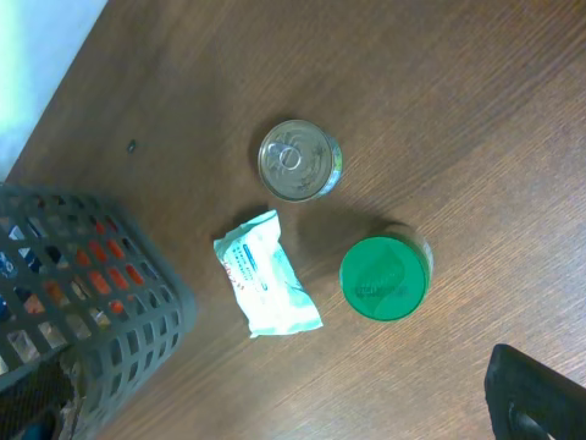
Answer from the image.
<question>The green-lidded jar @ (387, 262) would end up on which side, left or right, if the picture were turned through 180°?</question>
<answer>left</answer>
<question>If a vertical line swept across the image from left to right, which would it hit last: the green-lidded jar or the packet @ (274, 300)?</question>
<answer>the green-lidded jar</answer>
